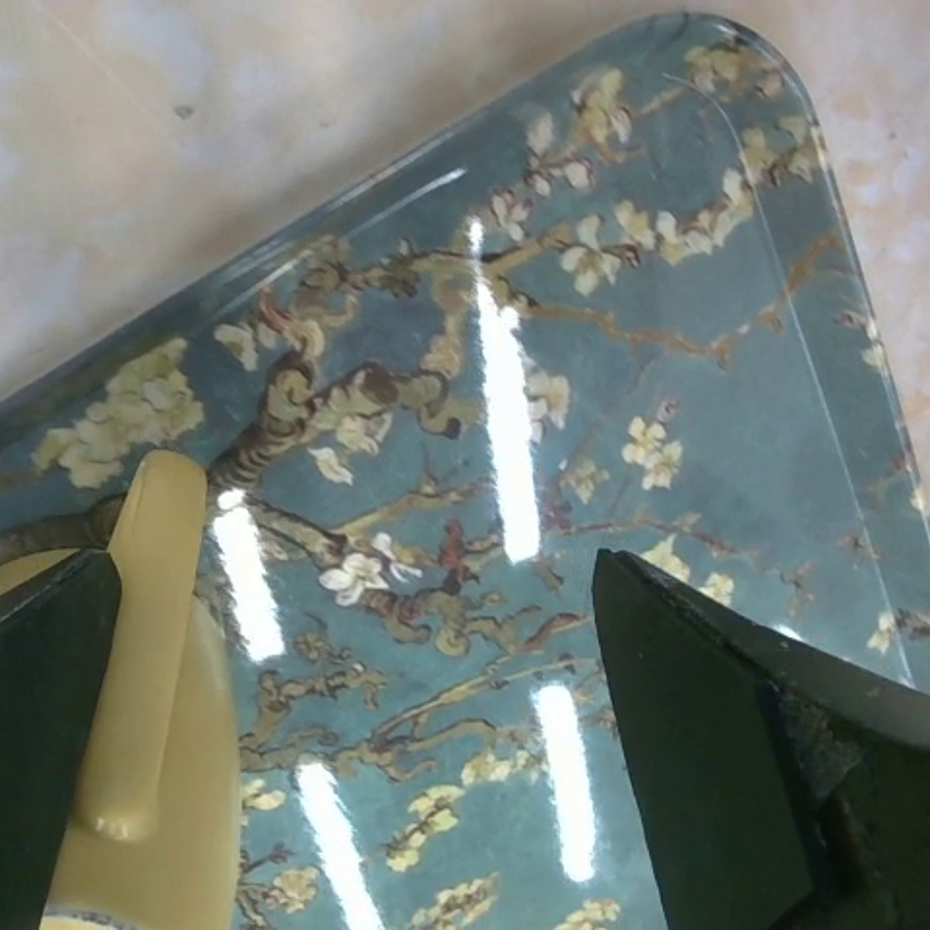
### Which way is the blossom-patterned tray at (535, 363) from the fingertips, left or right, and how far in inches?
right 1.9 inches

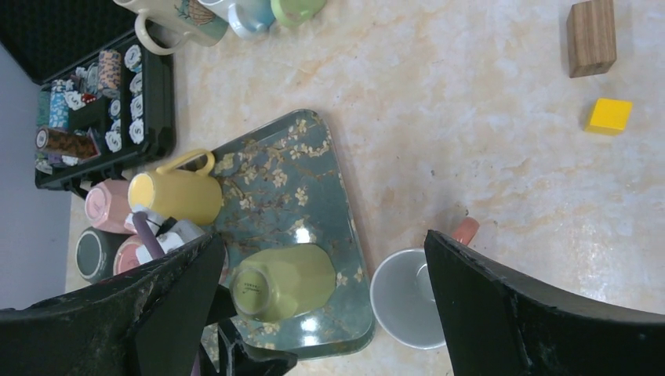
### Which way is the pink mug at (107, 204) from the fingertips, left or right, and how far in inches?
left 11.7 inches

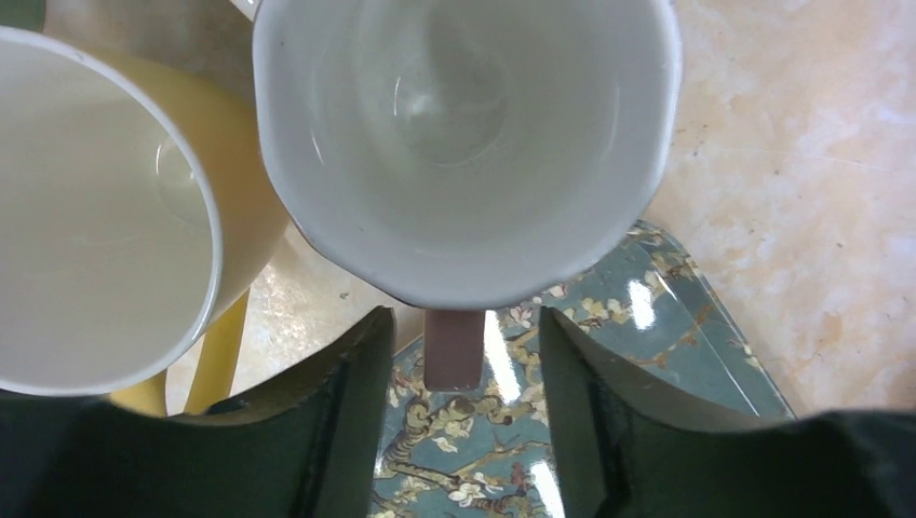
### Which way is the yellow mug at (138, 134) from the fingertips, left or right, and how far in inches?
left 5.1 inches

